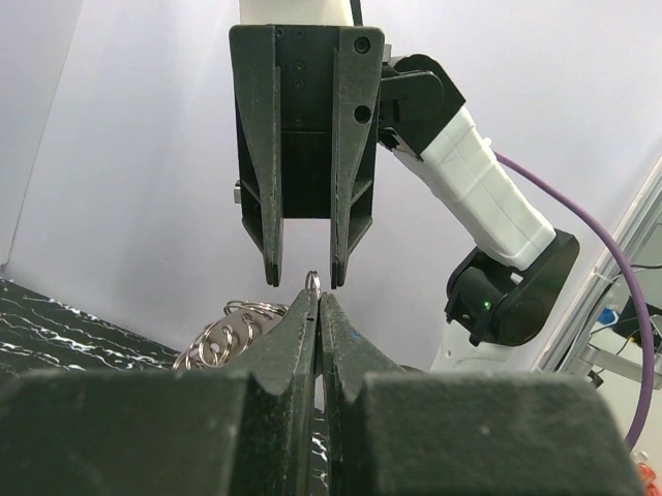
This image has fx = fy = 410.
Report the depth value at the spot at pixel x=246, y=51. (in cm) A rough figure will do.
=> About 19 centimeters
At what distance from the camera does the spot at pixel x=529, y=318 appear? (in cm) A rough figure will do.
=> About 41 centimeters
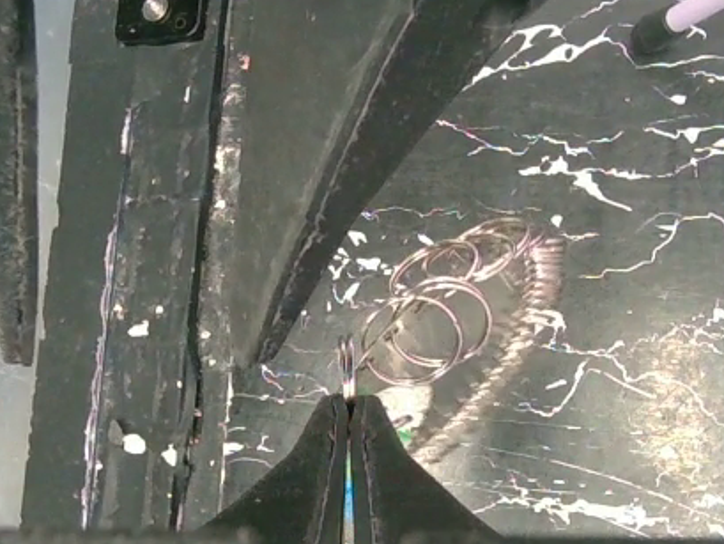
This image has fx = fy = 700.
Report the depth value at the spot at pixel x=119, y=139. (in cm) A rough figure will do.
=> About 50 centimeters
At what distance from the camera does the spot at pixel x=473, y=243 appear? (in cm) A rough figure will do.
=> About 40 centimeters
